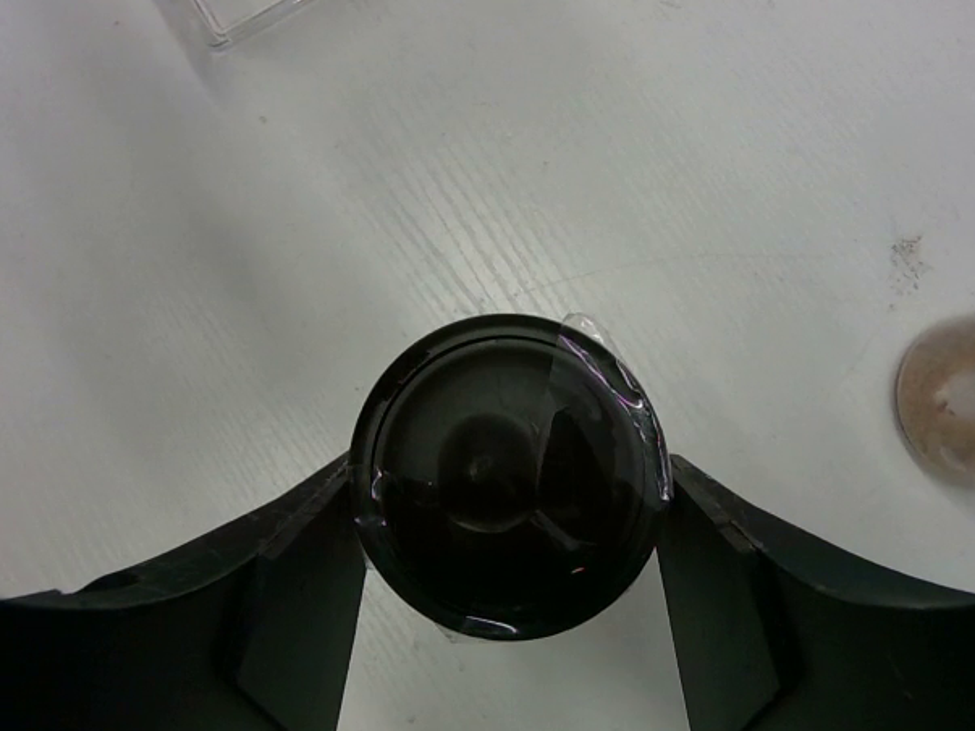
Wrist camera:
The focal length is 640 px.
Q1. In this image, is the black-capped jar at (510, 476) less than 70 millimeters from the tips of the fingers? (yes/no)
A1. Yes.

